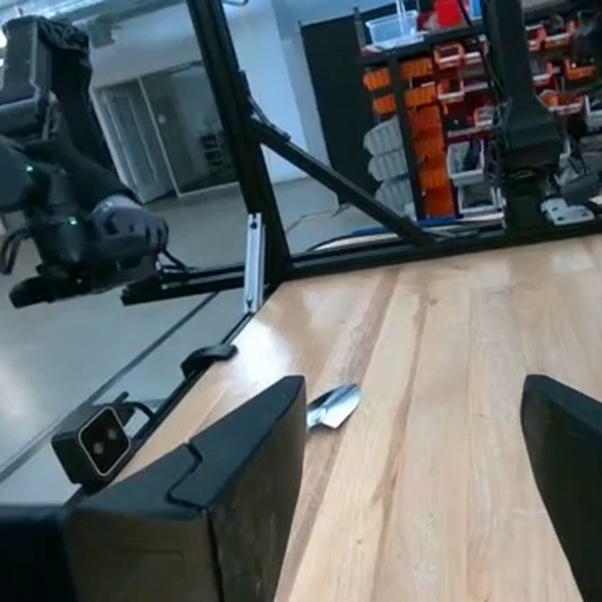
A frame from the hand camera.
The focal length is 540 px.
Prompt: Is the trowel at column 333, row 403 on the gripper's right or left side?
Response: Relative to my fingers, the trowel at column 333, row 403 is on my left.

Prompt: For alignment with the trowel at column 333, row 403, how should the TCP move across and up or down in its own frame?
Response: To line the gripper up with the trowel at column 333, row 403 in its own frame, it should move 3.3 centimetres to the left and 18.4 centimetres down.

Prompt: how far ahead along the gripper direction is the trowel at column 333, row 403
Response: The forward distance from the fingertips along the gripper's axis to the trowel at column 333, row 403 is 30.1 centimetres.

